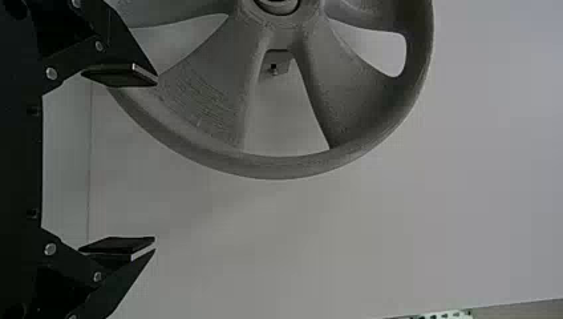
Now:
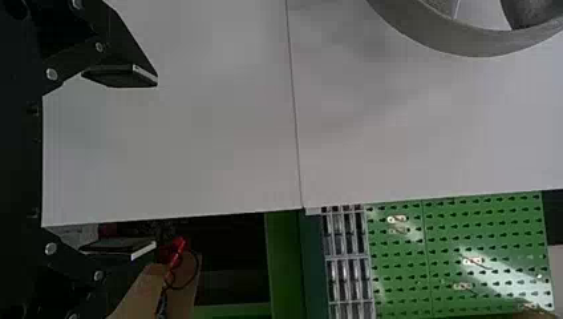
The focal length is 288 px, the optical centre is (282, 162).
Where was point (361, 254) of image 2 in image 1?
out of view
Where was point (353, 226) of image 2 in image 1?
hidden
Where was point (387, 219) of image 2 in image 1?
hidden
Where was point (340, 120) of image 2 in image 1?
[148, 231]
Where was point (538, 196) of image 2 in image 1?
hidden
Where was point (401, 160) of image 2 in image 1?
[223, 282]
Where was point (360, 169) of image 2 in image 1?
[170, 295]
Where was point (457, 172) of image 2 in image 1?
[292, 297]
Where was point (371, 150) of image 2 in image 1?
[185, 271]
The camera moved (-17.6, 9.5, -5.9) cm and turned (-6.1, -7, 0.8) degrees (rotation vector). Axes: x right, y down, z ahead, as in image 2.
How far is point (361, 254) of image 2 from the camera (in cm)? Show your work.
Same point in image 1: out of view, so can't triangulate
Depth ≈ 106.1 cm
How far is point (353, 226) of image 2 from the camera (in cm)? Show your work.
Same point in image 1: hidden, so can't triangulate
Depth ≈ 106.4 cm
